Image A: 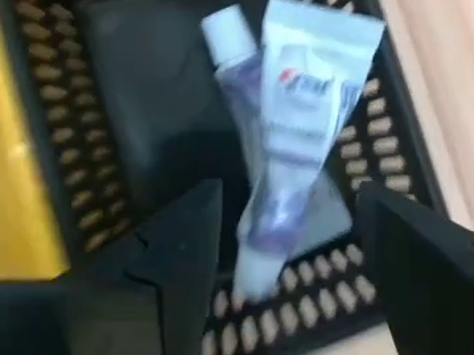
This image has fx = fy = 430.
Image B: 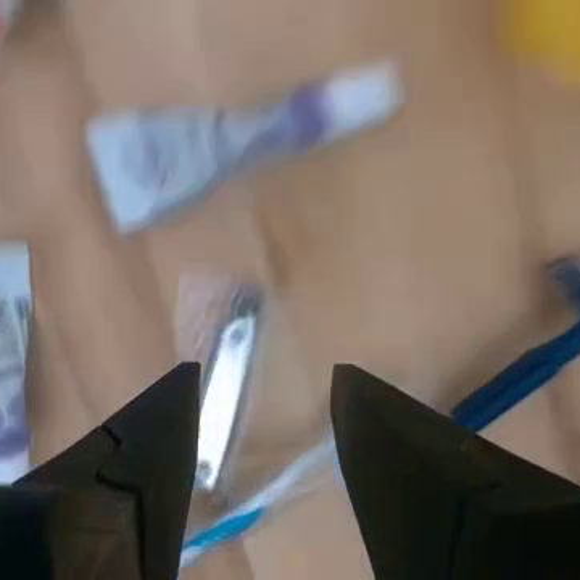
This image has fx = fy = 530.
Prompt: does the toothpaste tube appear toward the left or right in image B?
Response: left

